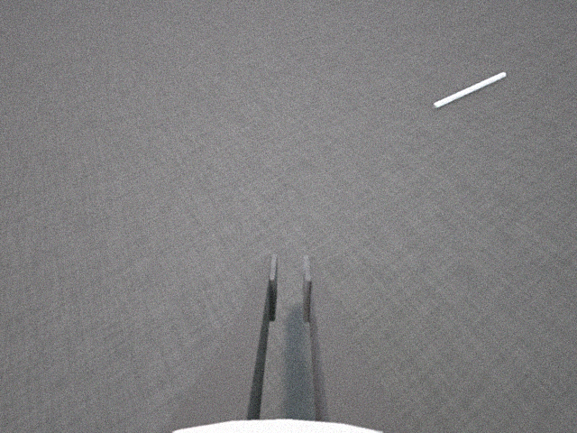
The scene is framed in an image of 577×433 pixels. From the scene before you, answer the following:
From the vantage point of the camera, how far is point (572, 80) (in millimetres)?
235

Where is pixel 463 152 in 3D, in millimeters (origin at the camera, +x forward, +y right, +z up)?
(197, 115, 42)

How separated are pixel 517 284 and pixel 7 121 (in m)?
0.42

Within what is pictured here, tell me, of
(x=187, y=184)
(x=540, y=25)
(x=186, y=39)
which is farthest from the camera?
(x=186, y=39)

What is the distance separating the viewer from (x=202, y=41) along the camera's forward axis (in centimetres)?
36.9

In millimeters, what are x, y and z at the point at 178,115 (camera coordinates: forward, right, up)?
(263, -96, 89)

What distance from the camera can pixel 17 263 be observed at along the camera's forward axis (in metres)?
0.18

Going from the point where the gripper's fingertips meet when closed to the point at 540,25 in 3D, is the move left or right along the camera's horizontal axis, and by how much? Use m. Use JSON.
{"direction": "right", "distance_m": 0.253}

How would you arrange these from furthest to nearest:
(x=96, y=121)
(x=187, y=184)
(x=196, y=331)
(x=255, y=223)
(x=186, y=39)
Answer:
(x=186, y=39), (x=96, y=121), (x=187, y=184), (x=255, y=223), (x=196, y=331)

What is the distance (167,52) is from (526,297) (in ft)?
1.34

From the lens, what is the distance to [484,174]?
0.18m

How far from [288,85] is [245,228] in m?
0.17

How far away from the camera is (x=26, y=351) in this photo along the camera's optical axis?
142 mm

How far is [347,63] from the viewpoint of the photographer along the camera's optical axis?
0.29 metres

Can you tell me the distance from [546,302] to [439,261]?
0.148ft

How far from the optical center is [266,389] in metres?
0.12

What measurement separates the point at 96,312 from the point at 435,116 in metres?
0.25

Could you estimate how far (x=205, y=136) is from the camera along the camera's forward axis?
239mm

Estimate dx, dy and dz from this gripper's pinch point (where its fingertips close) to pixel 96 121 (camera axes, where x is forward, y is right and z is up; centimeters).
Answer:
(15.5, -17.5, 10.9)

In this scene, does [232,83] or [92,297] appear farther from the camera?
[232,83]

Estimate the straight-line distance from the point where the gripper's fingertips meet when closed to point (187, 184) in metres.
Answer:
0.12

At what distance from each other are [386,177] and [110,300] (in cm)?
17.2

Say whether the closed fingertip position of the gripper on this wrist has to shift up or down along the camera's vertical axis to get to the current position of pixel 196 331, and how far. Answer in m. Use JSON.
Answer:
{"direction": "down", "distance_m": 0.031}

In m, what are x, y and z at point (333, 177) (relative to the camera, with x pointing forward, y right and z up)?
(0.195, 0.029, 0.026)

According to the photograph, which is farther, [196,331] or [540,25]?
[540,25]

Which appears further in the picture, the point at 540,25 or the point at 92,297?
the point at 540,25

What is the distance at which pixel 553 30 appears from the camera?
292mm
